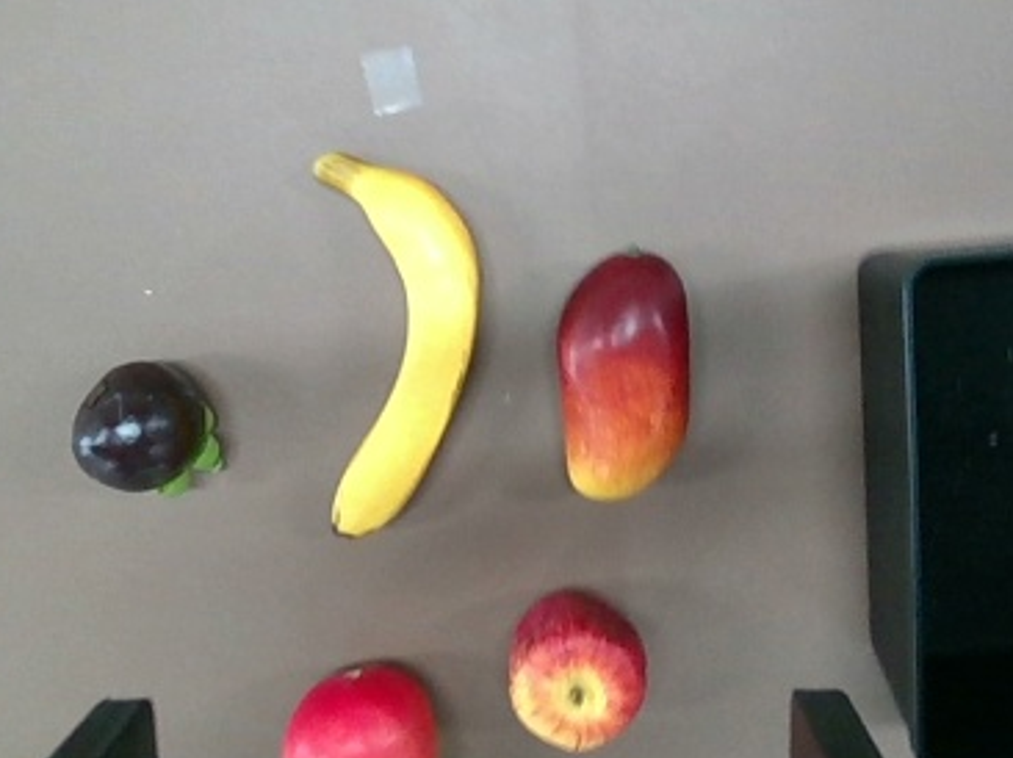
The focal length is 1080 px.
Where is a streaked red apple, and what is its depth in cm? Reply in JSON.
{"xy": [579, 668], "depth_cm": 51.0}
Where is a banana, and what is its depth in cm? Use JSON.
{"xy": [424, 233], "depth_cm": 50.7}
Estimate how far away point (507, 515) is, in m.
0.561
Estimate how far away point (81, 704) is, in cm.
57.8
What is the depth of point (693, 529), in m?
0.563
